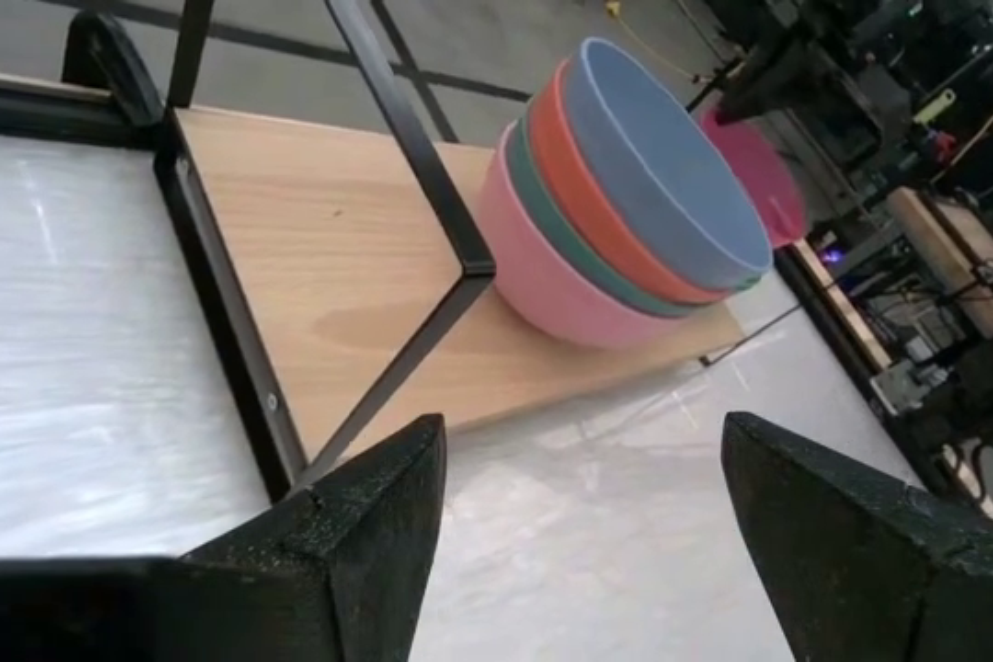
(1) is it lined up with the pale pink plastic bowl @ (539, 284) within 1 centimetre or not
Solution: No.
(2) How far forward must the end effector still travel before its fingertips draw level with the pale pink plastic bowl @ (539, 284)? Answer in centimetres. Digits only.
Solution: 19.8
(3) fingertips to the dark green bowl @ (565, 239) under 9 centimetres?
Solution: No.
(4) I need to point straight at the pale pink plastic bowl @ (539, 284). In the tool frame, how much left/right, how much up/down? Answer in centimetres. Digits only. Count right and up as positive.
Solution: (-0.7, -2.3)
